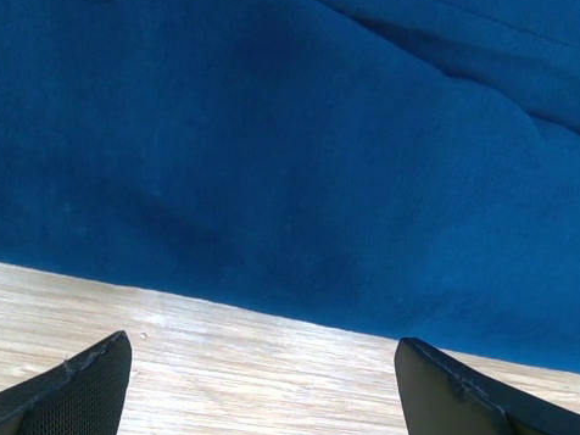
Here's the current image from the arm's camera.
Relative to the hand, does the navy cloth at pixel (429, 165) fall on the left or right?
=> right
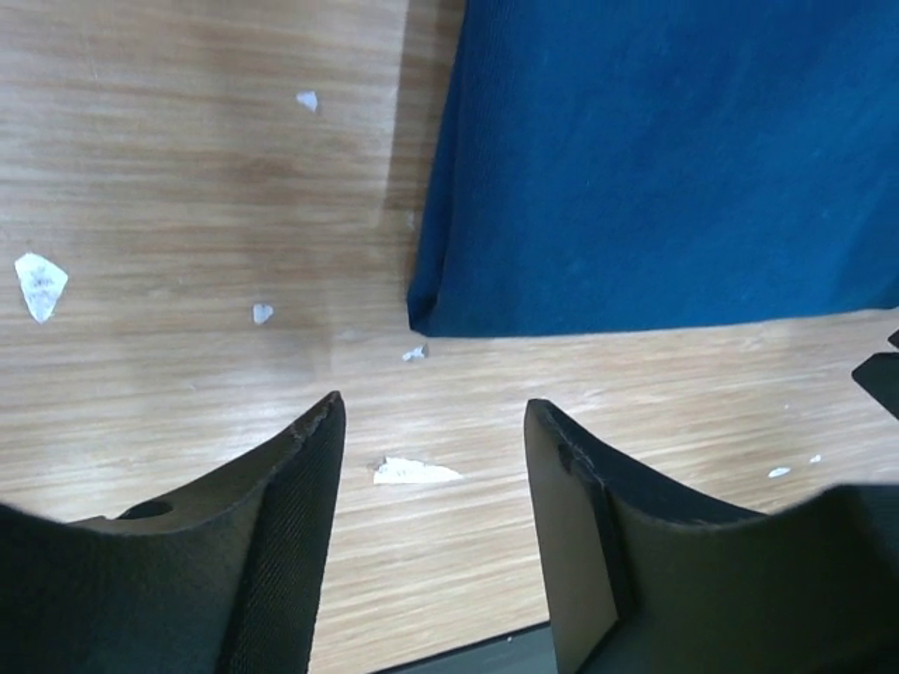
Relative to the hand, does the navy cloth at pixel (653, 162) fall on the left or right?
=> right
